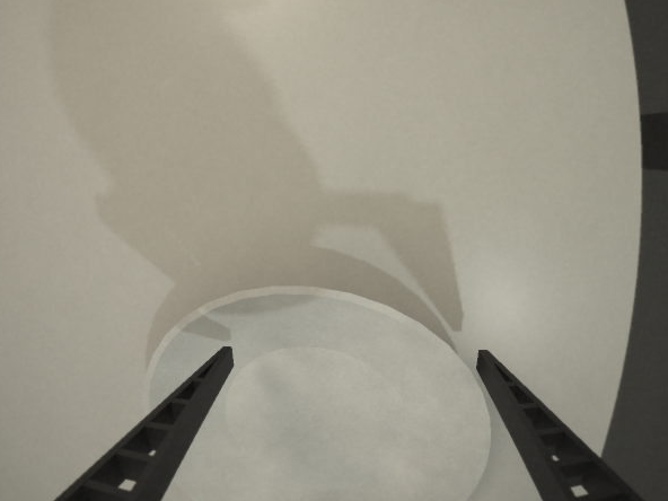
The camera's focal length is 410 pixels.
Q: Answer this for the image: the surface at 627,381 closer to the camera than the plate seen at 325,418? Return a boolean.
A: False
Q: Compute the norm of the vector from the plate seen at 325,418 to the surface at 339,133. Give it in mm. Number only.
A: 123
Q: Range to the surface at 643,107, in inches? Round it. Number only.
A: 27
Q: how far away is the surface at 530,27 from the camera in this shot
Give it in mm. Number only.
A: 131
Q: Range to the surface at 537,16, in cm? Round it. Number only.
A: 13
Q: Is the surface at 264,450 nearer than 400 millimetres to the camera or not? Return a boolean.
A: True
